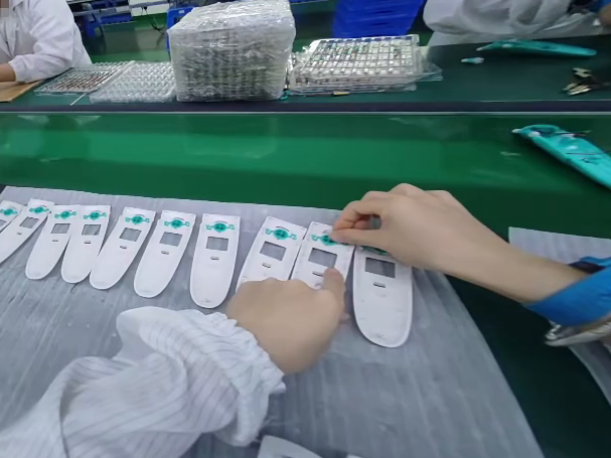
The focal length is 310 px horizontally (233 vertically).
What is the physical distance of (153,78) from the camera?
0.65 m

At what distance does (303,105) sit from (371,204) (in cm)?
41.2

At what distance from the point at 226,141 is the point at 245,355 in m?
0.64

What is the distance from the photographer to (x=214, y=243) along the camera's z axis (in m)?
0.37

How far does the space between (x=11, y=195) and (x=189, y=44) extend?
0.48 metres

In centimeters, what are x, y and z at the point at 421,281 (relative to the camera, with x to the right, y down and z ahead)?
(9.0, 5.7, 39.1)

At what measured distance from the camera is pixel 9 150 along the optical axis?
82.7cm

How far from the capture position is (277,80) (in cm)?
58.5

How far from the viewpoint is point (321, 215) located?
1.337 feet

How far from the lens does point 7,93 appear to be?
59.2 cm

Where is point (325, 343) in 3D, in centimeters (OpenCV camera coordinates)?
(0.7, 10.0, 27.3)

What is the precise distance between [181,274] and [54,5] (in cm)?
105.9

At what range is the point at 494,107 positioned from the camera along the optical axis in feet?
2.07

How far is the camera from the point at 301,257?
0.38m

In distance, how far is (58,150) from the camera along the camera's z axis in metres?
1.05

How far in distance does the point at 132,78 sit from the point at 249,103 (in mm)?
335

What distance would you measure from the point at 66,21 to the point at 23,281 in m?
1.01

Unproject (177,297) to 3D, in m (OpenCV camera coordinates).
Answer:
(-0.116, 0.094, 0.318)
